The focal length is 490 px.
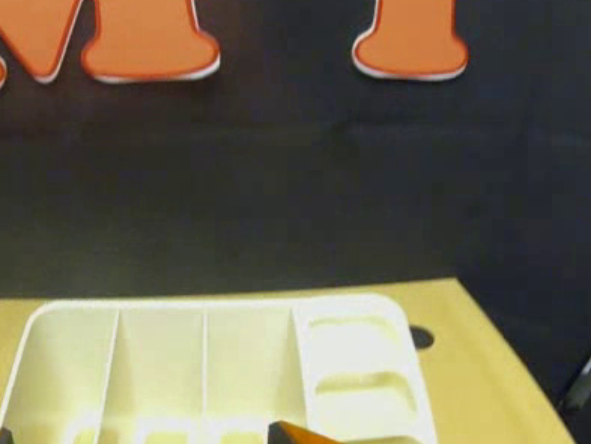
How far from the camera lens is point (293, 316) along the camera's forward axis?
0.41 m

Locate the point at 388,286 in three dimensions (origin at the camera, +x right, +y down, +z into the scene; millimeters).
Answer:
(148, 108, 732)

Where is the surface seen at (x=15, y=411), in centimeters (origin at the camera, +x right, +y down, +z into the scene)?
(-20.8, 17.3, 30.4)

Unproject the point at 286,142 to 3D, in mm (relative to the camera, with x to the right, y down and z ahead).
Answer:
(-7, -102, 546)

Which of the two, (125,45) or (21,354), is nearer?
(21,354)

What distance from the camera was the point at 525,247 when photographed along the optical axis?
711 millimetres

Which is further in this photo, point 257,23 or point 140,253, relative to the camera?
point 140,253

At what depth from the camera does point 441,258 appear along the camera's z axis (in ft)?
2.30

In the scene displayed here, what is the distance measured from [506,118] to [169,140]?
0.43m

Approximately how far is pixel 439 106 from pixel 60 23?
1.421 ft

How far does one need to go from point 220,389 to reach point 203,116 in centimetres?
32.3

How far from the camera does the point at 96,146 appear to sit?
508 millimetres

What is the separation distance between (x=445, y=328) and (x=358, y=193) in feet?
0.85

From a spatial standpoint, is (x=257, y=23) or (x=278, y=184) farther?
(x=278, y=184)

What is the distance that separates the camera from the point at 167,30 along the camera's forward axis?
444mm

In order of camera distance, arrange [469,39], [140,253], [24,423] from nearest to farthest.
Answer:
1. [24,423]
2. [469,39]
3. [140,253]

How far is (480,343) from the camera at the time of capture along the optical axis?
634 mm

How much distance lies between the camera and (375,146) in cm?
56.7

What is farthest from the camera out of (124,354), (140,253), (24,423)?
(140,253)

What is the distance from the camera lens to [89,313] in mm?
380

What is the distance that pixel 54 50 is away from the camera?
429 millimetres

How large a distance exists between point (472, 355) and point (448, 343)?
0.137 ft

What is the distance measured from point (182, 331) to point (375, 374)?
17.1 centimetres
